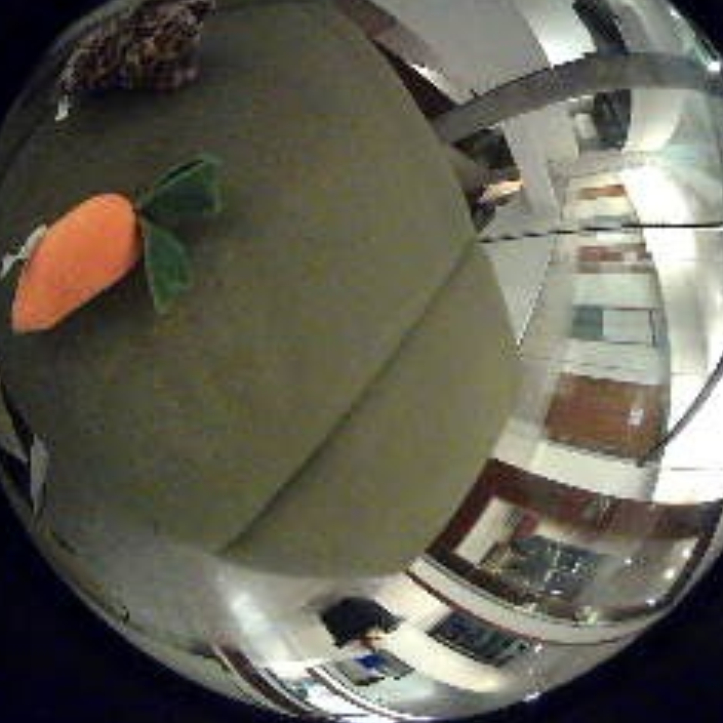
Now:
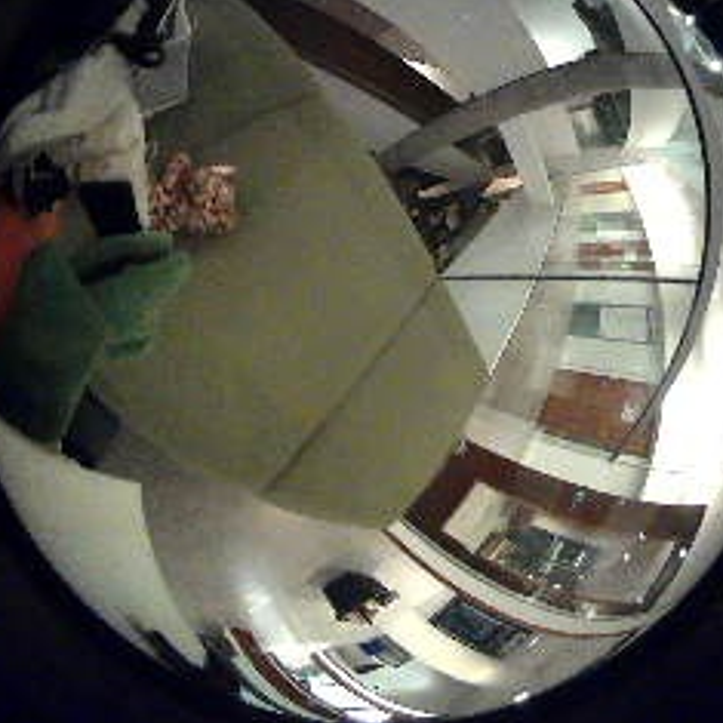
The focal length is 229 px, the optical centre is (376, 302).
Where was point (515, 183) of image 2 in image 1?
[512, 187]
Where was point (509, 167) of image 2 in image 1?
[508, 170]
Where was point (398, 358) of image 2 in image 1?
[429, 342]
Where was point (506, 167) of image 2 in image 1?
[504, 170]
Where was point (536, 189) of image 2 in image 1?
[537, 191]
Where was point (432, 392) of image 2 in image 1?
[466, 395]
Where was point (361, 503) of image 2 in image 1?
[365, 552]
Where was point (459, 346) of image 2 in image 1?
[496, 333]
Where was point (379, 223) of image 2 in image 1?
[407, 138]
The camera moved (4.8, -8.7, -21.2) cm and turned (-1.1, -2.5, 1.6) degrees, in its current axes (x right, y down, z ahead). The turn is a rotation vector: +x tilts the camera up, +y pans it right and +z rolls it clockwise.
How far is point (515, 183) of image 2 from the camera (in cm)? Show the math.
In image 1: (512, 187)
Lens distortion: too large to triangulate
Depth ≈ 529.4 cm
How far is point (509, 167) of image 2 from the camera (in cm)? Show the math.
In image 1: (508, 170)
Lens distortion: too large to triangulate
Depth ≈ 531.5 cm
